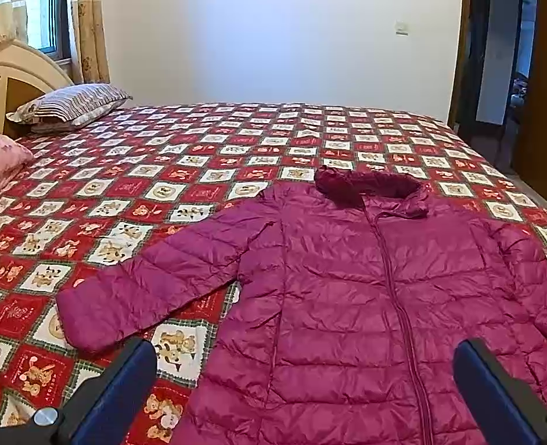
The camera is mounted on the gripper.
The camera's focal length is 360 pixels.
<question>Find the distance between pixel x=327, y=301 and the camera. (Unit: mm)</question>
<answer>The camera is 434 millimeters from pixel x=327, y=301.</answer>
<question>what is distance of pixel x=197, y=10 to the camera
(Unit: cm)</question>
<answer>I'd estimate 213.0 centimeters.</answer>
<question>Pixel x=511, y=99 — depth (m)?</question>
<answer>It's 3.618 meters away.</answer>
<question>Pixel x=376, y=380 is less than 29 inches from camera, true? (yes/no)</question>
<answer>yes</answer>
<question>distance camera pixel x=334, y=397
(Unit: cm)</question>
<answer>Around 32.1 centimeters.</answer>
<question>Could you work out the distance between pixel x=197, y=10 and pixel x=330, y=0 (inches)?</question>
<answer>About 35.9 inches.</answer>
